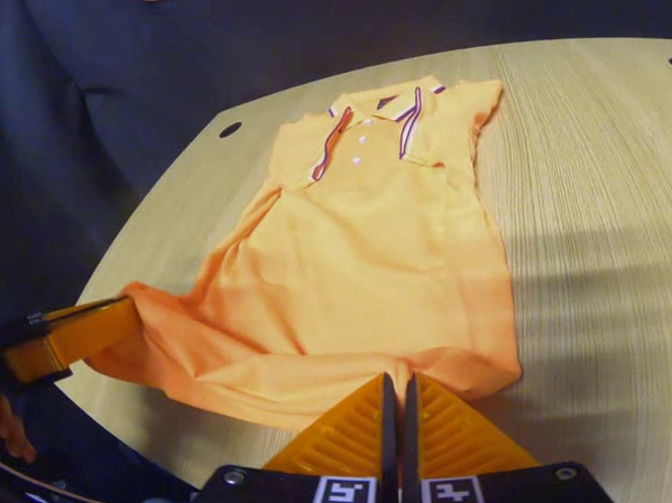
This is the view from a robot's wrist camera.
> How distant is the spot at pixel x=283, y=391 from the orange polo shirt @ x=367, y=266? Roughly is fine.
about 13 centimetres
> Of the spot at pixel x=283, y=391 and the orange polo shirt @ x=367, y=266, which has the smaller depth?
the spot at pixel x=283, y=391
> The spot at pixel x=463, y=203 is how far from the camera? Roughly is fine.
about 27 centimetres
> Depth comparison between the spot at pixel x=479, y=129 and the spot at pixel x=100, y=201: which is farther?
the spot at pixel x=100, y=201
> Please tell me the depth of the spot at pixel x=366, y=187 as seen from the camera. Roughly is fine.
about 34 centimetres
